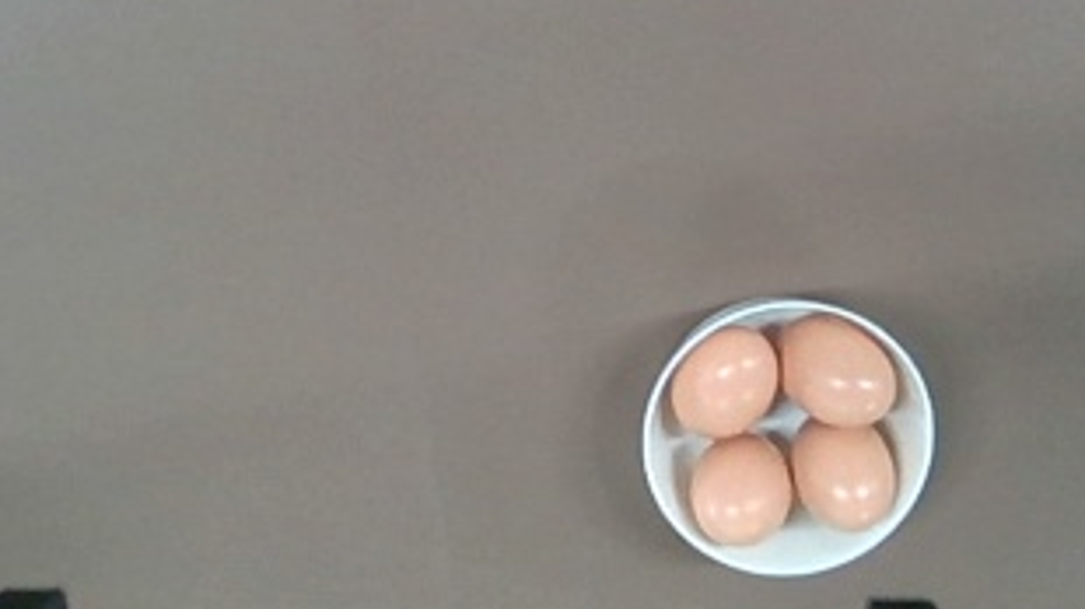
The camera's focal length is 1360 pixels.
If a claw at its widest opening fit the orange-brown egg at <743, 488> with no room to spare, could it pick up the white bowl at <806, 547>? -> no
A slot cut to match the width of the orange-brown egg at <743, 488> is used for the white bowl at <806, 547>. Is the slot too wide or too narrow for it? -> too narrow
